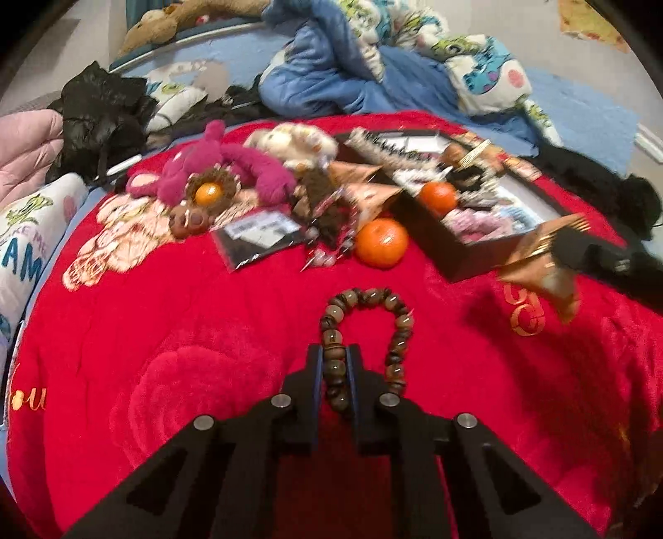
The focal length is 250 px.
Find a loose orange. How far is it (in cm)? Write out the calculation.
Position in the image: (381, 243)
Edge pixels: (359, 232), (404, 255)
Size in pixels = √((404 - 359)² + (255 - 232)²) = 51 px
True size ≈ 3.9 cm
Distance = focal length · true size / size in pixels = 250 · 3.9 / 51 = 19.1 cm
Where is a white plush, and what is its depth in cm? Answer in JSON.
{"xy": [296, 140], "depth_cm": 26.6}
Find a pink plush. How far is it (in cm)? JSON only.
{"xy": [236, 168], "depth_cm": 27.1}
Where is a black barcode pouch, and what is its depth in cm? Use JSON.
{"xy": [259, 234], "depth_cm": 20.8}
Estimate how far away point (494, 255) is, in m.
0.172
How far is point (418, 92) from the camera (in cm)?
67.1
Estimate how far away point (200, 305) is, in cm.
16.1
